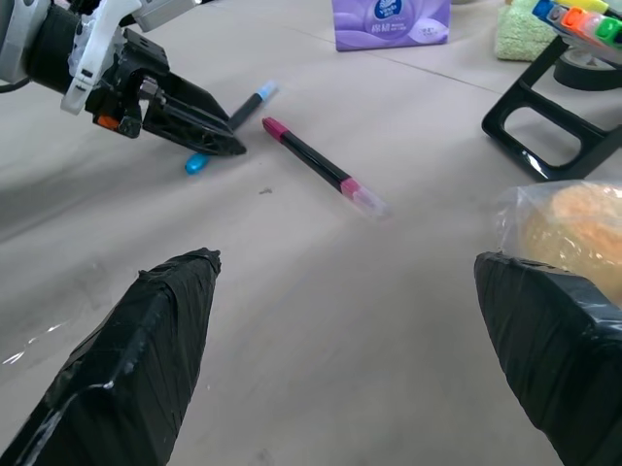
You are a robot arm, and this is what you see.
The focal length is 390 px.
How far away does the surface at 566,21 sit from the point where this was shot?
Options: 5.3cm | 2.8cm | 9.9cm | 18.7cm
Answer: 18.7cm
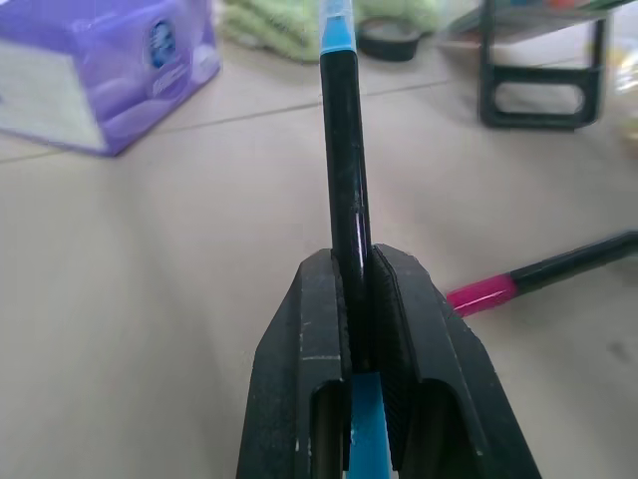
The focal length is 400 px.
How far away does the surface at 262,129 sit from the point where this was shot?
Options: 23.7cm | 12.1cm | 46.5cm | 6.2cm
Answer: 23.7cm
